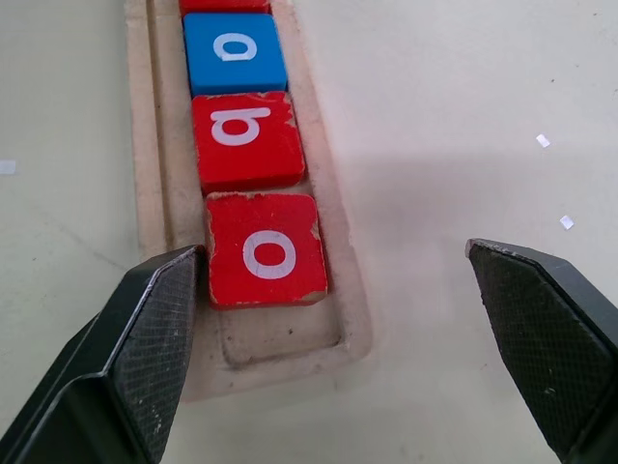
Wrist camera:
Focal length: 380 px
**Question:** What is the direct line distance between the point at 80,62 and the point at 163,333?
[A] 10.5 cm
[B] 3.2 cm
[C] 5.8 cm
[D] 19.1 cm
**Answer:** [A]

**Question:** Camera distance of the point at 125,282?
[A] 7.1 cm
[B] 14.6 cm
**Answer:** [A]

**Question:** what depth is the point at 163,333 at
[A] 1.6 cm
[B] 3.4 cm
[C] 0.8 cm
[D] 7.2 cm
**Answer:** [D]

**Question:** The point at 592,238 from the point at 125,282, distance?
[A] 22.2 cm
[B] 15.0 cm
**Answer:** [B]

